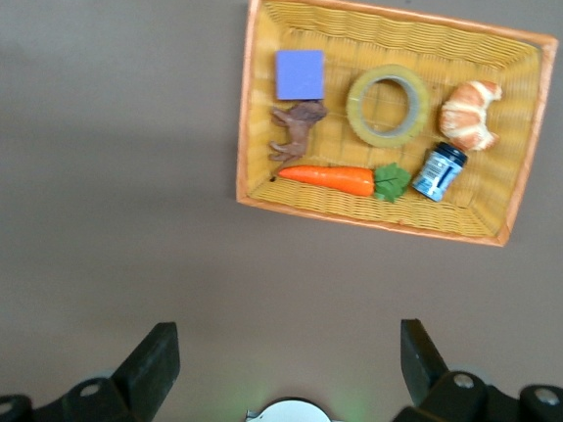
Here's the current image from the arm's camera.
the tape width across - 110 mm
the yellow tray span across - 397 mm
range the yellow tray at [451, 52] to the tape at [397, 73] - 93 mm
